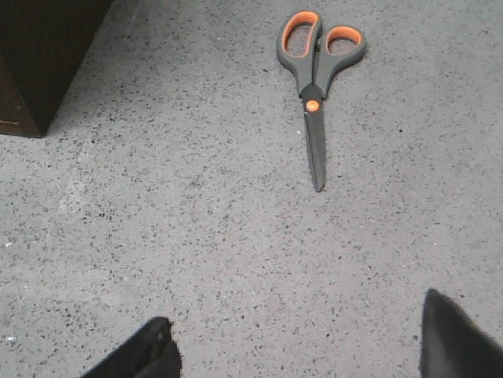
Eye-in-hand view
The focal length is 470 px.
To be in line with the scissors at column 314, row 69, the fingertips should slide 1.2 centimeters right.
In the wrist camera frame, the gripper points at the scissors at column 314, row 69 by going up.
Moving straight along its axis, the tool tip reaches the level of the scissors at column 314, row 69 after 32.5 centimeters.
